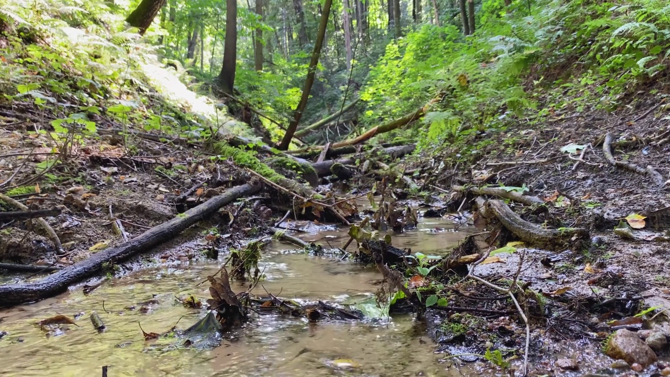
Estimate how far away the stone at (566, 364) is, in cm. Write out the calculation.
Edges: (555, 363), (577, 364)
True span ≈ 10.9 cm
Apparent span = √((577 - 555)² + (364 - 363)²) = 22 px
Focal length ≈ 380 px
Distance = focal length · true span / apparent span = 380 · 10.9 / 22 = 188.3 cm
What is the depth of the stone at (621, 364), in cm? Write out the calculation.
Edges: (610, 365), (630, 365)
True span ≈ 9.2 cm
Apparent span = 630 - 610 = 20 px
Distance = focal length · true span / apparent span = 380 · 9.2 / 20 = 174.8 cm
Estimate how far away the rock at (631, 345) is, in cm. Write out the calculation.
Edges: (607, 339), (656, 358)
True span ≈ 25.2 cm
Apparent span = √((656 - 607)² + (358 - 339)²) = 53 px
Distance = focal length · true span / apparent span = 380 · 25.2 / 53 = 180.7 cm
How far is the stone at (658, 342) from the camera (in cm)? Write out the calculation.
Edges: (645, 341), (668, 341)
True span ≈ 10.8 cm
Apparent span = 668 - 645 = 23 px
Distance = focal length · true span / apparent span = 380 · 10.8 / 23 = 178.4 cm
